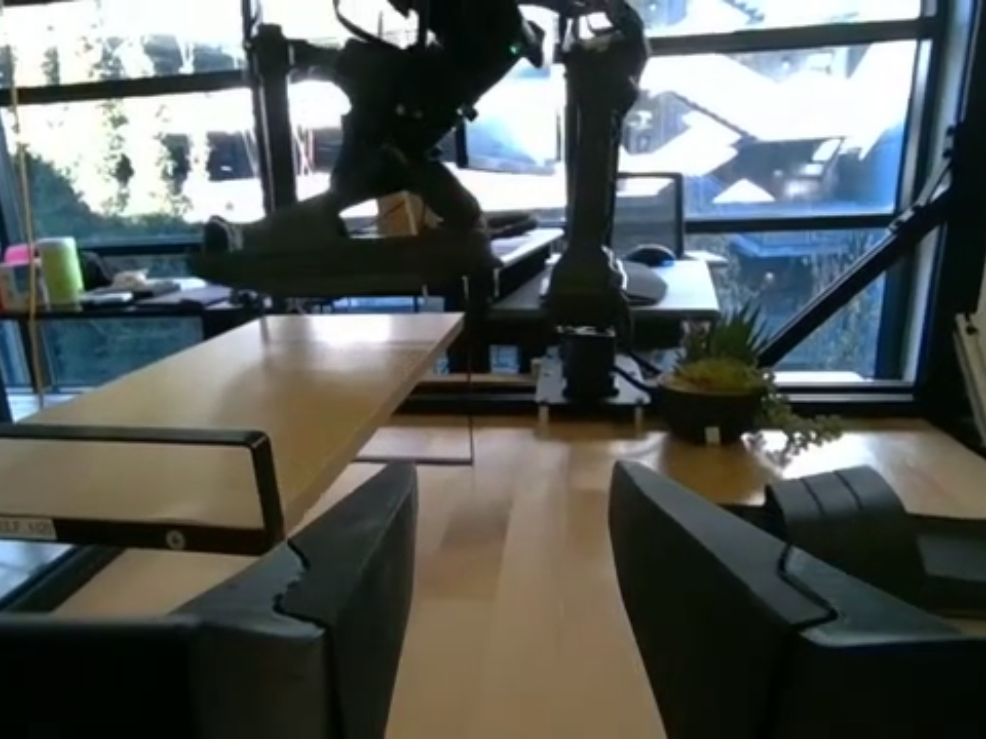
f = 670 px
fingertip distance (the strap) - 34.8 cm
